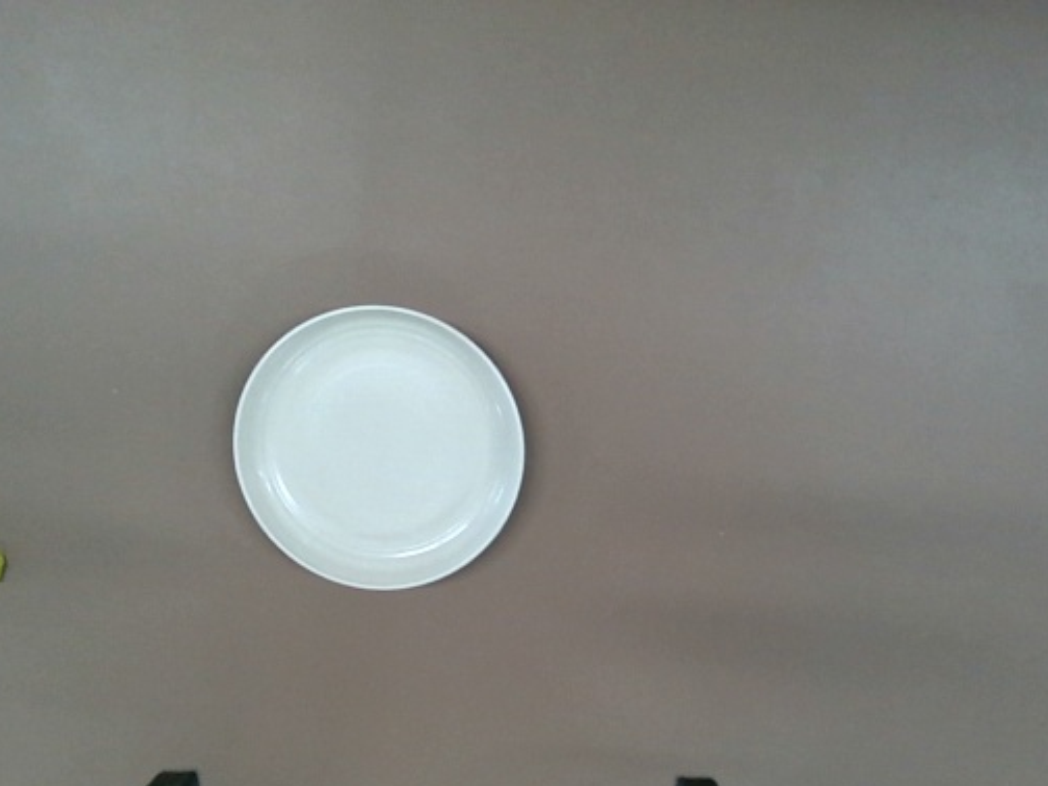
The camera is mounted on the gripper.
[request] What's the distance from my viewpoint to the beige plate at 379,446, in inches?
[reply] 22.5
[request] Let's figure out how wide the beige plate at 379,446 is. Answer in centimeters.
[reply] 20.1
